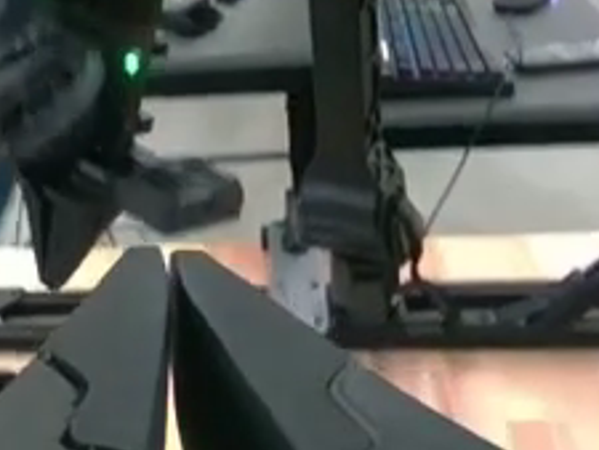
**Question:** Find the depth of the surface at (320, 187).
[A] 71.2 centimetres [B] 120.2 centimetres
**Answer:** A

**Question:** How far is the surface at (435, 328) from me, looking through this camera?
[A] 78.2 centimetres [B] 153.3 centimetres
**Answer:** A

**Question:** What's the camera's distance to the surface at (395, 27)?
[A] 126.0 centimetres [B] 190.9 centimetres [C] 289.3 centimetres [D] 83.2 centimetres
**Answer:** A

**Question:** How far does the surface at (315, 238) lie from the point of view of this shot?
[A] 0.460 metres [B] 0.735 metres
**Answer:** B

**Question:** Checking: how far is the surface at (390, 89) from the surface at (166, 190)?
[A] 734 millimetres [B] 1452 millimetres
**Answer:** A

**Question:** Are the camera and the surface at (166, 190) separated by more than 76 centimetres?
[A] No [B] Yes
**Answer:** A

